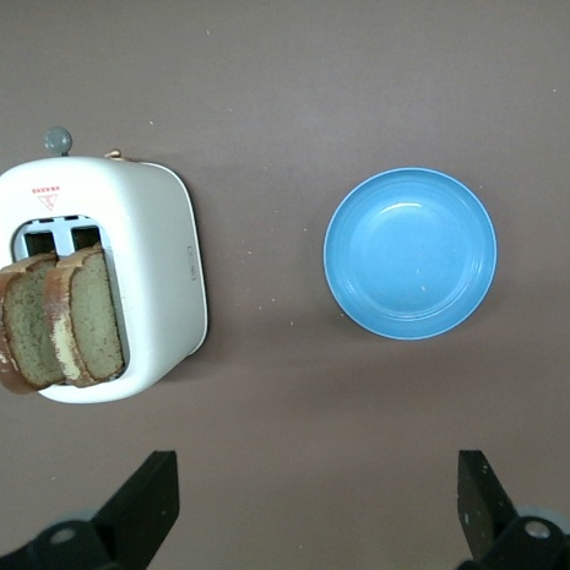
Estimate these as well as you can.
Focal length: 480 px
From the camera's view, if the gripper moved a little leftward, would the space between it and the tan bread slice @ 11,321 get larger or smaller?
smaller
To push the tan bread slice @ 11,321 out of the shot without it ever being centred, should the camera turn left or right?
right
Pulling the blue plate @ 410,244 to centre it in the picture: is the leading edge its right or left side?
left
